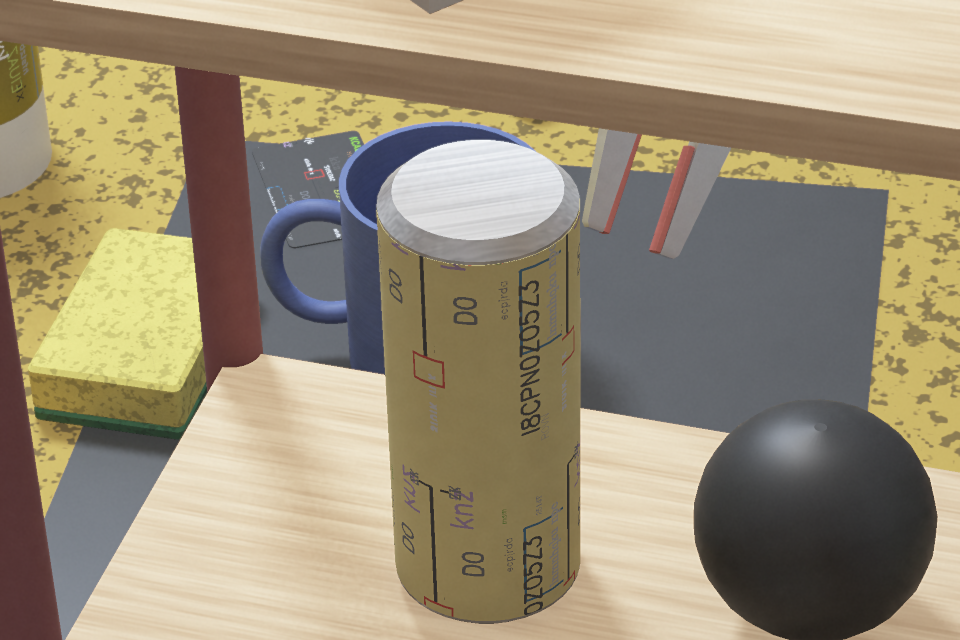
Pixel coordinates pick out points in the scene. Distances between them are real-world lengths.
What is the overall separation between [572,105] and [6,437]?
19.1 centimetres

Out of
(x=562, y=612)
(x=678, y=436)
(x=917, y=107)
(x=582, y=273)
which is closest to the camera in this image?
(x=917, y=107)

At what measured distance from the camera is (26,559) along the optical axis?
0.773 metres

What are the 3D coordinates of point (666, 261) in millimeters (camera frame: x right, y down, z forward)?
(86, -27, 1366)

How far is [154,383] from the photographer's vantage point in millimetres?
1256

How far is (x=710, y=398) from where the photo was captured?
4.220ft

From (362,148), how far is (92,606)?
1.537 feet

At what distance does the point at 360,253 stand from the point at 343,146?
8.08 inches

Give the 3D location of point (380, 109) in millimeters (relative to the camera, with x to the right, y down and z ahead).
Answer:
(-50, -105, 1472)

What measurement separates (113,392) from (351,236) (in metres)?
0.123

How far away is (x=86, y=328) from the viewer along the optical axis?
4.223 feet

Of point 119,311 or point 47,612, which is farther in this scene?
point 119,311

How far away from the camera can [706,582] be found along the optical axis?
843 mm

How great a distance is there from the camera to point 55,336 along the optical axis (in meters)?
1.283

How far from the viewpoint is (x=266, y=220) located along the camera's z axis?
4.588 ft

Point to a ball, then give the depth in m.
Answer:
[815, 520], 0.779 m

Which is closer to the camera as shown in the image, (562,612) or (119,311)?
(562,612)

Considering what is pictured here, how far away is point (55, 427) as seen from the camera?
50.45 inches
